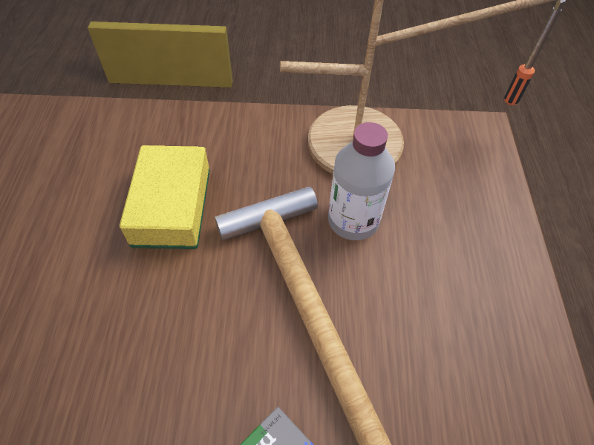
Euclidean the sponge @ [166, 198]–the spot at [547, 69] = 2131 mm
nearest pick (the spot at [386, 174], the screwdriver @ [527, 69]) = The spot at [386, 174]
farther of the hammer @ [309, 303] and the spot at [402, 25] = The spot at [402, 25]
the bottle @ [361, 183] observed depth = 441 mm
the sponge @ [166, 198] depth value = 495 mm
depth at the spot at [369, 202] = 461 mm
proximity winner the spot at [547, 69] vs the spot at [260, 443] = The spot at [260, 443]
